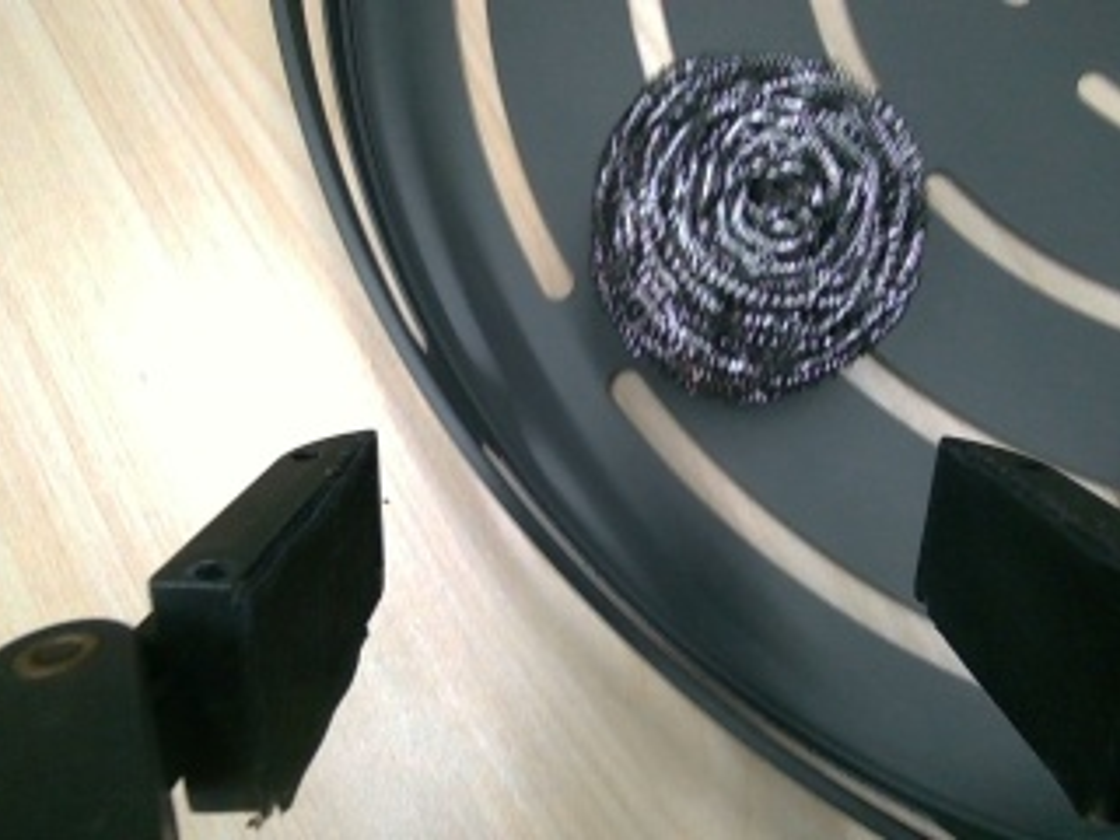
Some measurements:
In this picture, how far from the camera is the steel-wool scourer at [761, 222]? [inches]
5.1 in
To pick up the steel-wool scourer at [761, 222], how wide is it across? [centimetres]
5.8 cm
